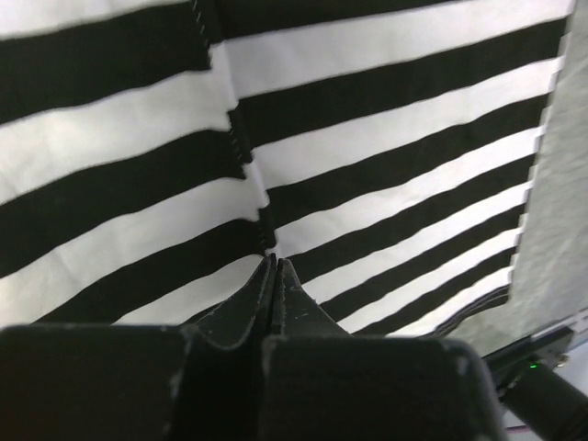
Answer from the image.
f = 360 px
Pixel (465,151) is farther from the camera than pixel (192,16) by 8.8 centimetres.
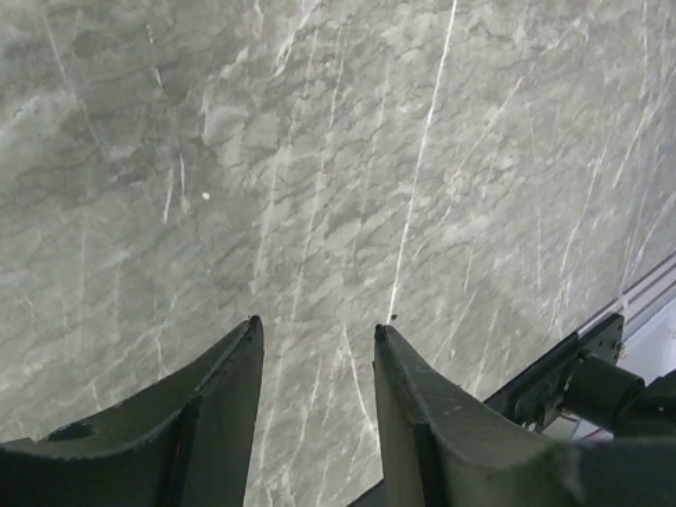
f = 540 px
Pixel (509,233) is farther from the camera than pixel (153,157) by 18.8 centimetres.
